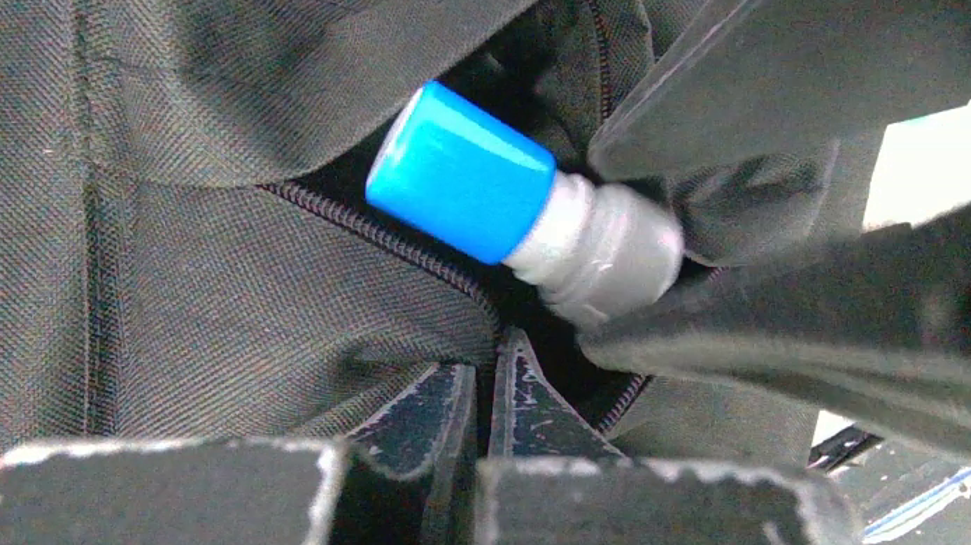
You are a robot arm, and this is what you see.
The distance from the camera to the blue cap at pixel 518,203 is 12 cm.
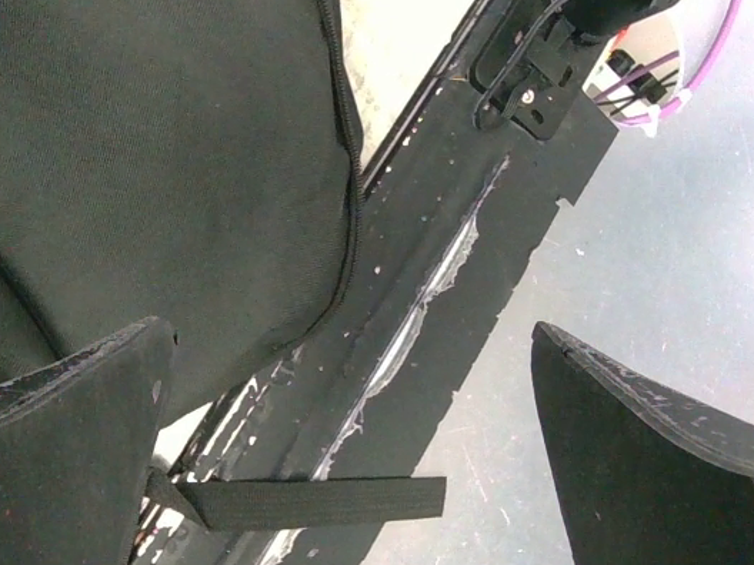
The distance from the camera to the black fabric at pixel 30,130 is 25 cm.
